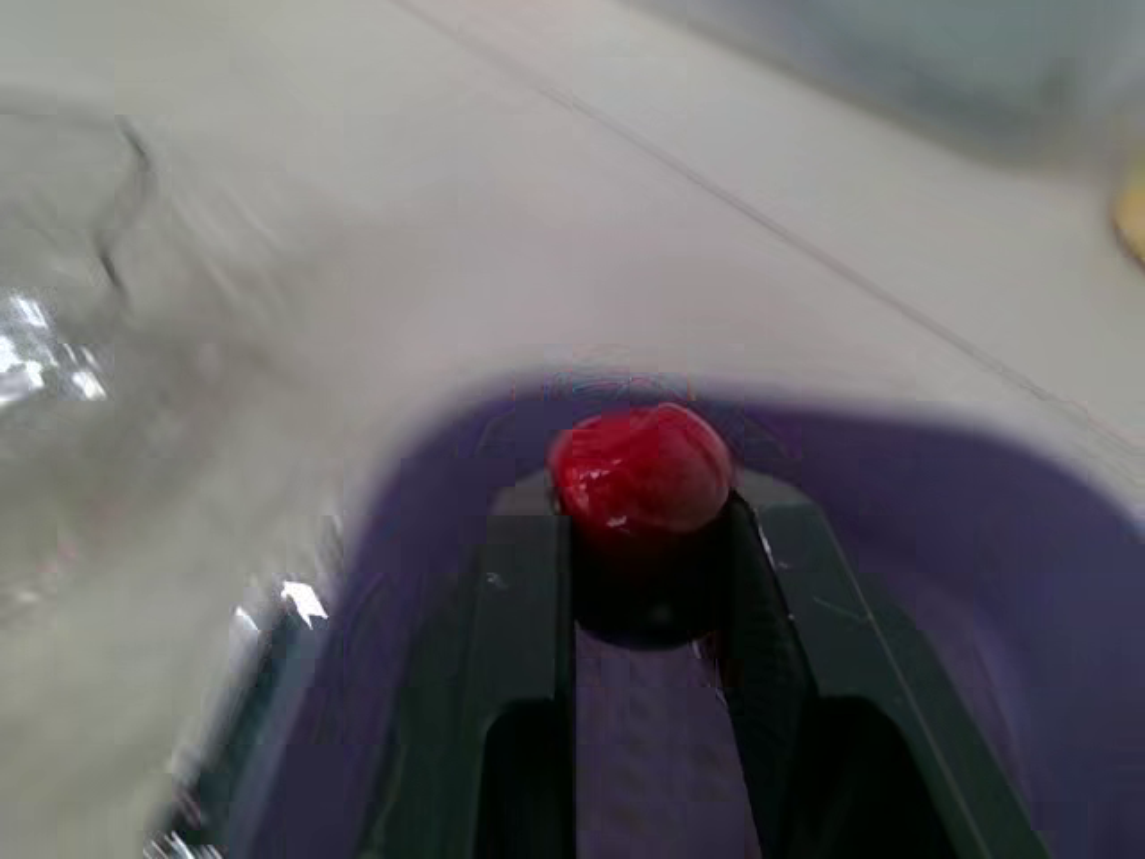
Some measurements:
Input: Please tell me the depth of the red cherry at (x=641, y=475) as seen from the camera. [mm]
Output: 77 mm.
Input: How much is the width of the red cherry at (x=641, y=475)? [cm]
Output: 2.0 cm.
